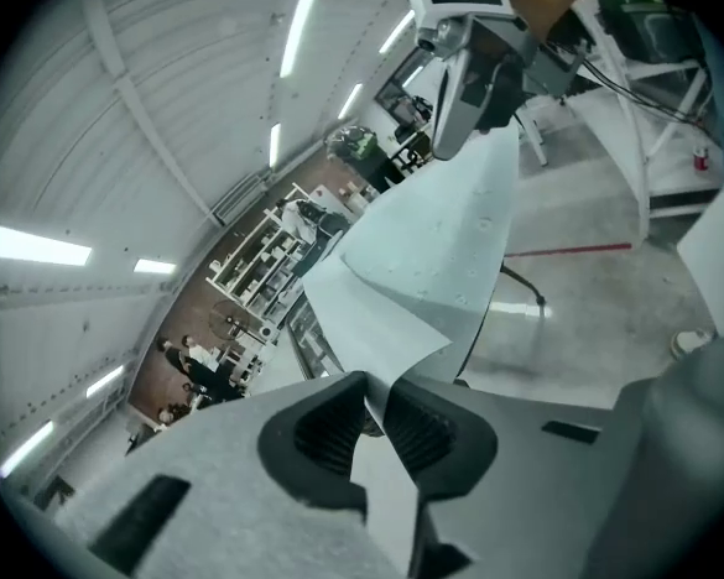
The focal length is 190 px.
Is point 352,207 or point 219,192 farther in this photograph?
point 352,207

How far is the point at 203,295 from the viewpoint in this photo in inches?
149.12

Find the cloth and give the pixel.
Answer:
[373,321]

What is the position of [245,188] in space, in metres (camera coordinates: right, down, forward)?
(-2.608, -2.209, 3.461)

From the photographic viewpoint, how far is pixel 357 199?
490.0cm

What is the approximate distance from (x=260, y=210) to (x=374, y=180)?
345.6cm

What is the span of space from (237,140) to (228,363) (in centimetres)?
442.8

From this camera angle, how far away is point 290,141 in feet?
12.224

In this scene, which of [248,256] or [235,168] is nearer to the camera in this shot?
[235,168]

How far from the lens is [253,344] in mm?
3818

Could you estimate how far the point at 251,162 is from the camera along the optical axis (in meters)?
3.188

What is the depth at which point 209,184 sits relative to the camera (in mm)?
2541

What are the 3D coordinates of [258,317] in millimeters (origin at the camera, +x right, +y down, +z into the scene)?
(-2277, 625, 3814)

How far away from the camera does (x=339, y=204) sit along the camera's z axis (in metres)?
4.605

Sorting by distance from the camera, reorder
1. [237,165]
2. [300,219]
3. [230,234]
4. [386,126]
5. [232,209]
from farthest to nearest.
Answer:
[386,126]
[230,234]
[232,209]
[237,165]
[300,219]

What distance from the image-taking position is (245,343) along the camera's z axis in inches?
148.04

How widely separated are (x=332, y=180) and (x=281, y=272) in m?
3.129

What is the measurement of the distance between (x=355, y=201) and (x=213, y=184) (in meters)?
3.476
